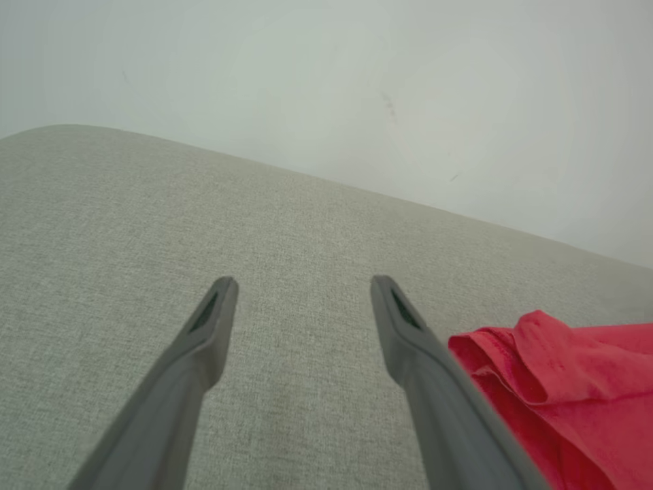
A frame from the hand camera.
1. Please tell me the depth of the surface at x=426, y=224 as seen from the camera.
36.3 cm
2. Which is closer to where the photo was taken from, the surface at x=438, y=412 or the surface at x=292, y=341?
the surface at x=438, y=412
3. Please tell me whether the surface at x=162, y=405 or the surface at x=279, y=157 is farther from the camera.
the surface at x=279, y=157
